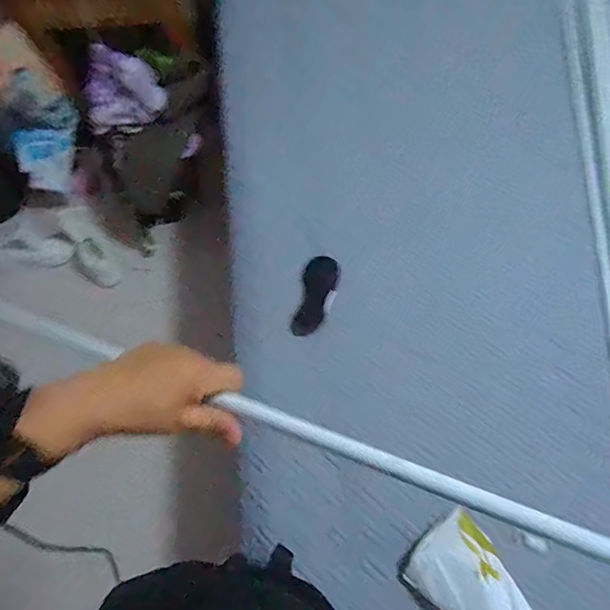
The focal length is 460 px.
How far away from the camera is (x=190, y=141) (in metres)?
1.57

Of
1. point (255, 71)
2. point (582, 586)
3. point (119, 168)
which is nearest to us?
point (582, 586)

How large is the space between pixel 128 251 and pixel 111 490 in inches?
42.01

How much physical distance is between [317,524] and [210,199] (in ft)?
4.02

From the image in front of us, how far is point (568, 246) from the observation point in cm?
103.1

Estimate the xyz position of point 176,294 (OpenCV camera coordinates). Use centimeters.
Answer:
(-49.9, -4.0, 180.1)

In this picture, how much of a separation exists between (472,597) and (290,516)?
1.059 ft

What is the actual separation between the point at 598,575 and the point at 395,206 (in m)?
0.88

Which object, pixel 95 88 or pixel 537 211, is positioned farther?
pixel 95 88

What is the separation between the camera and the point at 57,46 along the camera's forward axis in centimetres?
143.1

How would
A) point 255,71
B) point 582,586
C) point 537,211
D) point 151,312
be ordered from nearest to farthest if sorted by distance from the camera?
point 582,586, point 537,211, point 255,71, point 151,312

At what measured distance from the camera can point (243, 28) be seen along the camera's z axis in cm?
135.3

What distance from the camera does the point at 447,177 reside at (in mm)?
1179

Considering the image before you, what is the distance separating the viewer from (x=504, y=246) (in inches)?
42.30

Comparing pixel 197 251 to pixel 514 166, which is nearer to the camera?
pixel 514 166

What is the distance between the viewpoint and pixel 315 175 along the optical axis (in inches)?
46.21

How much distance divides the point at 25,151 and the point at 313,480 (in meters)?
1.50

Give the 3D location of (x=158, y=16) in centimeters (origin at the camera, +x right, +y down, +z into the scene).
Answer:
(-46.1, -90.7, 149.9)

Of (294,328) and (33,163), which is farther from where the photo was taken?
(33,163)

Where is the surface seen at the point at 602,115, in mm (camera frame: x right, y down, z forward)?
(779, -493, 1210)

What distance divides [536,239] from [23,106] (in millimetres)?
1601

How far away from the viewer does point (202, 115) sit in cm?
154.2

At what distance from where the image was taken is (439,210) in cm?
116.8
